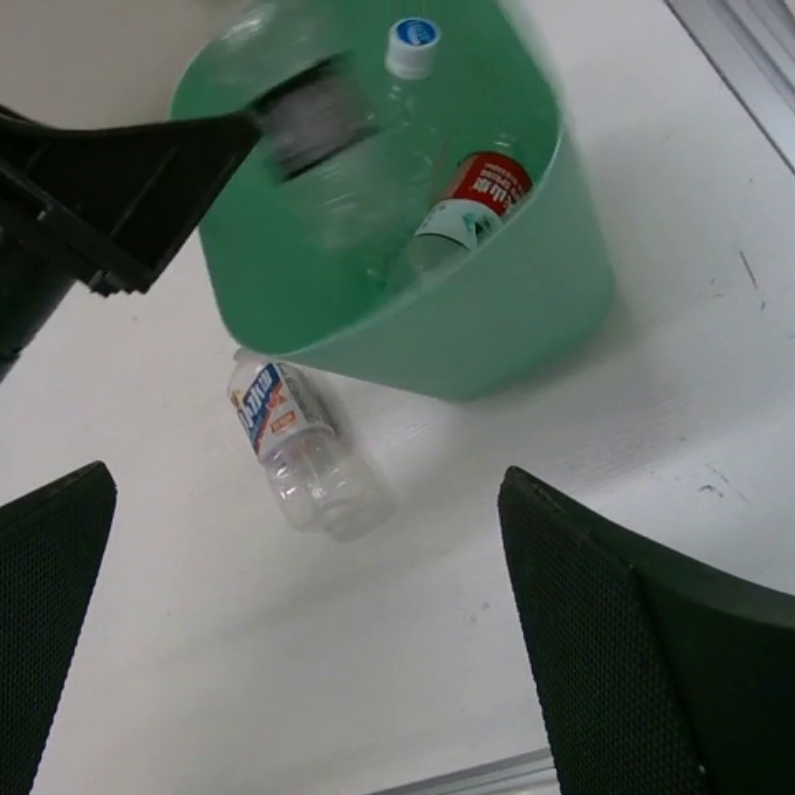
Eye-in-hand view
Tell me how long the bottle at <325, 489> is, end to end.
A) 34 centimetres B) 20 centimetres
B
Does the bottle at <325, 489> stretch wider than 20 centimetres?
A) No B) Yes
A
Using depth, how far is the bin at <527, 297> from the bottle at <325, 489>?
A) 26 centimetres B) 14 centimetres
A
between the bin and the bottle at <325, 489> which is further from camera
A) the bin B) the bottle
B
